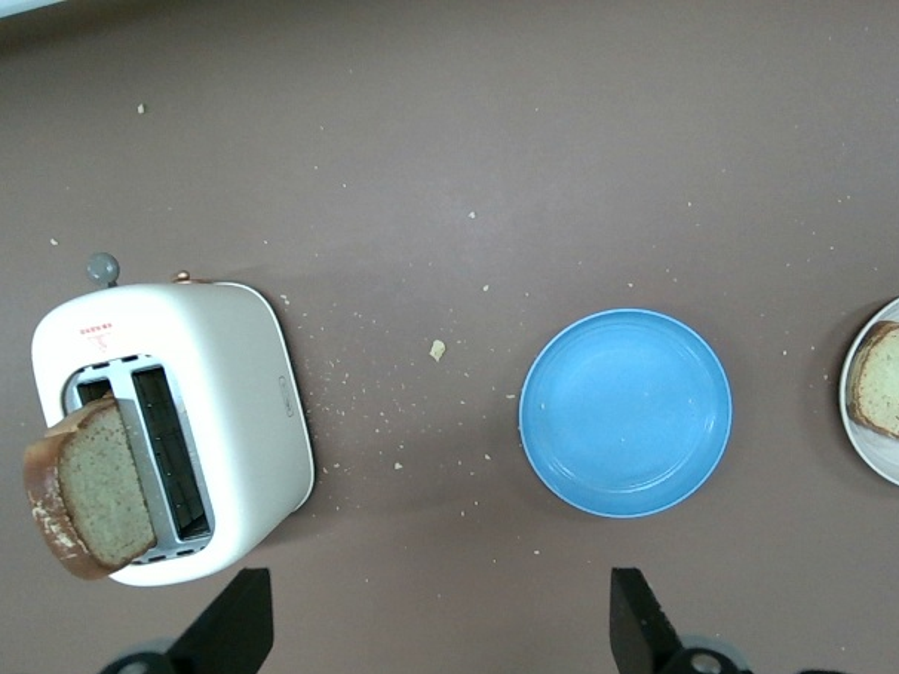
In the camera's view, which way, left or right, should the toaster be pushed to move it away from the gripper? Return JSON. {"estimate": "left"}
Is the claim 'the blue plate at (625, 397) is not on the left side of the photo' correct? Return JSON. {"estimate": "yes"}
To push the toaster off the farther of the photo's left and right edges, which side of it do I poke, right or left? Return JSON. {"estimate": "left"}
Within the frame, could more equal-width items be lined up side by side to the right of the blue plate at (625, 397) than to its left? Return JSON. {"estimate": "no"}
